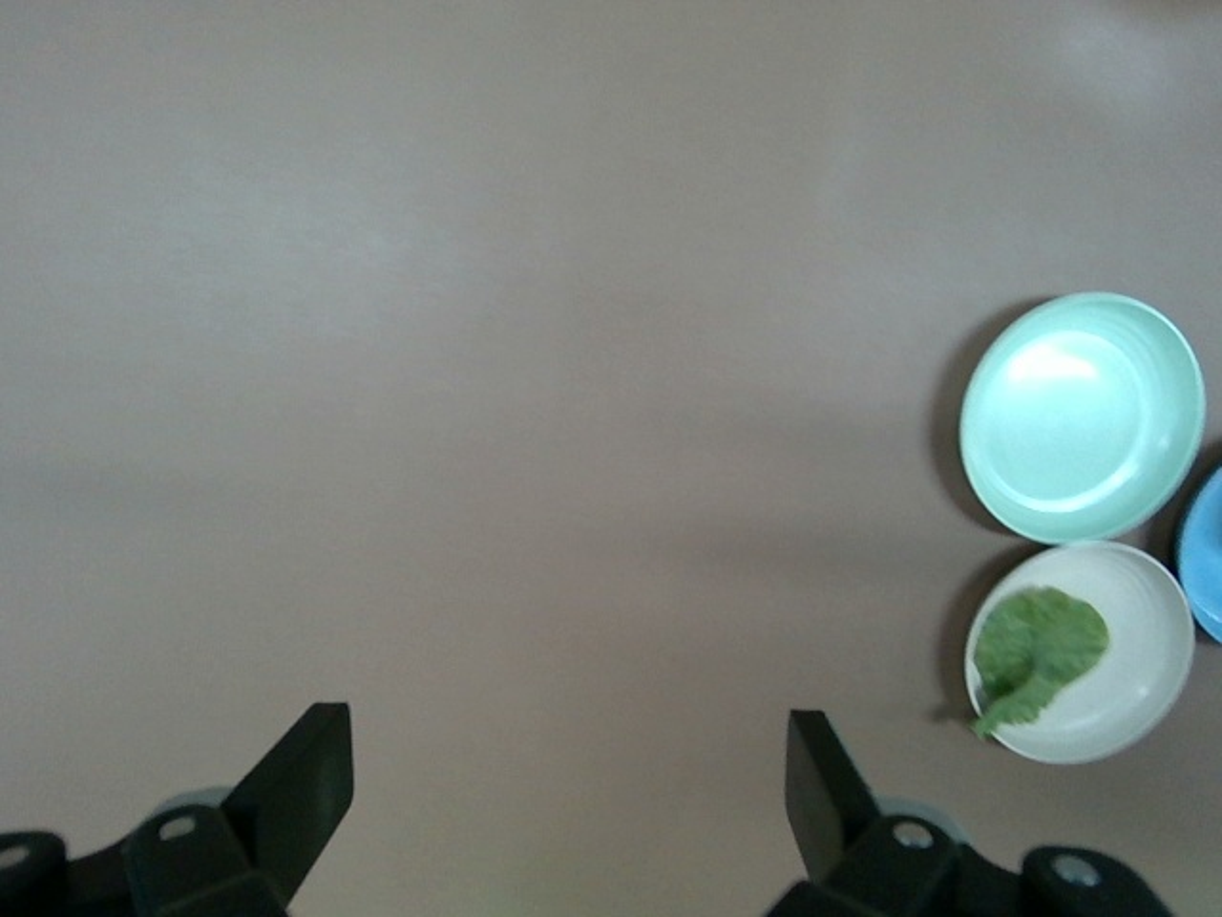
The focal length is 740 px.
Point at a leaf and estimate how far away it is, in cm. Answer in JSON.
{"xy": [1035, 650], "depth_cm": 62.8}
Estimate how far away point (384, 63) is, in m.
0.524
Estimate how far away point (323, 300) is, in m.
0.551
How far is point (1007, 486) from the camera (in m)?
0.603
